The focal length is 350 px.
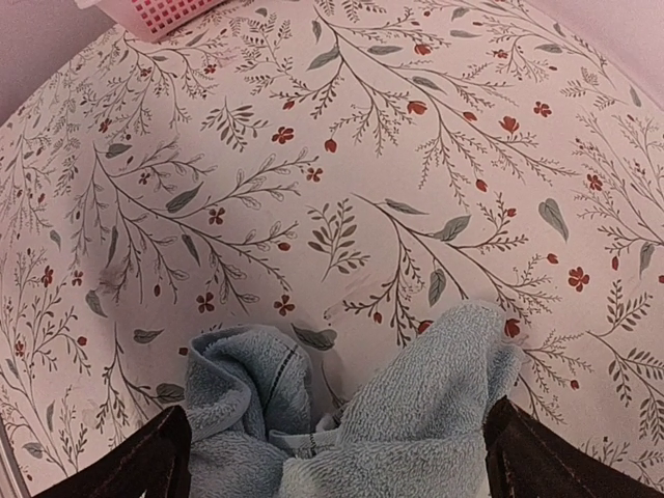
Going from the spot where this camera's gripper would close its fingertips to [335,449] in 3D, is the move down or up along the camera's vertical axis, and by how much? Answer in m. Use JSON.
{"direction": "down", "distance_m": 0.027}

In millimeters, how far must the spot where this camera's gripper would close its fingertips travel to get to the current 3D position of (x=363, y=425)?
43

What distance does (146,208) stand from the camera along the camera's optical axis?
25.5 cm

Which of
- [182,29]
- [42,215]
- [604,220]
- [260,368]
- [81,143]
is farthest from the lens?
[182,29]

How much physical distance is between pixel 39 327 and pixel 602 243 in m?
0.456

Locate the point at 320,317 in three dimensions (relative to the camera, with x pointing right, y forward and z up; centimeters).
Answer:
(-0.8, 21.0, -4.3)

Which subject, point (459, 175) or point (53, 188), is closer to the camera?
point (459, 175)

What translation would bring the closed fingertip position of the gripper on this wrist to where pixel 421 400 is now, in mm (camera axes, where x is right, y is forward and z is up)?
(35, 42, -12)

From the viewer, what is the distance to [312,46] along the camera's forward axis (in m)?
0.293

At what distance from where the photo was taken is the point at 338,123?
10.10 inches

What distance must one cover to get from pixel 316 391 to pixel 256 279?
3.14 inches

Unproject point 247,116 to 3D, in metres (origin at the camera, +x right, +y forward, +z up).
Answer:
(-0.071, 0.272, 0.107)

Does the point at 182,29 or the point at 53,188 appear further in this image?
the point at 182,29

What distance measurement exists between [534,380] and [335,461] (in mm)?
136

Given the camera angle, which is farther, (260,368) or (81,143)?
(81,143)

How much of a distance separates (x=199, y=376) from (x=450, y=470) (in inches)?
5.59

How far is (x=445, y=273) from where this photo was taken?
20.9cm

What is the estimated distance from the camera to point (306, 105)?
267mm

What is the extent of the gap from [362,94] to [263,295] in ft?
0.564

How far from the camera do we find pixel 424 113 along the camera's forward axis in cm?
25.1

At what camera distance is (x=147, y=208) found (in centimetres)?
25.5

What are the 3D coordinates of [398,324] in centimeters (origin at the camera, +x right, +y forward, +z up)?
(3.8, 20.3, -4.6)

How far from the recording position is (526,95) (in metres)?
0.247

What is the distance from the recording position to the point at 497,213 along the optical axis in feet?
0.713

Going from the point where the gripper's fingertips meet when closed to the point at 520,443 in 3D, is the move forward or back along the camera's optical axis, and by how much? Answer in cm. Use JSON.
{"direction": "back", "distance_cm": 2.1}

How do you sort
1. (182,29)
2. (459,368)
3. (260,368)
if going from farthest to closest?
(182,29)
(260,368)
(459,368)

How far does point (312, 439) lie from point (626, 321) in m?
0.214
